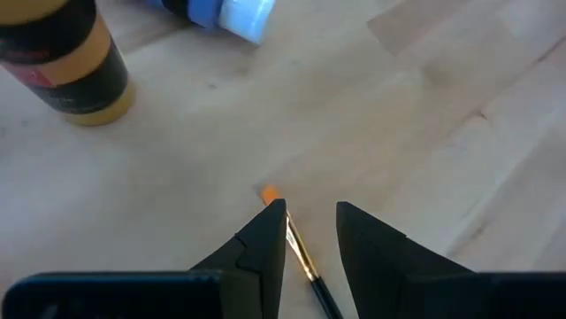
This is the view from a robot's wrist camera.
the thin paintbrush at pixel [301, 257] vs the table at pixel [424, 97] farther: table
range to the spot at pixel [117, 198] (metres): 0.12
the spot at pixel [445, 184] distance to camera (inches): 7
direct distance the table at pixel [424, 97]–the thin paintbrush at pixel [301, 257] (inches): 5
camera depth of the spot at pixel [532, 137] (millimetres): 209
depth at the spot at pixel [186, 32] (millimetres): 153
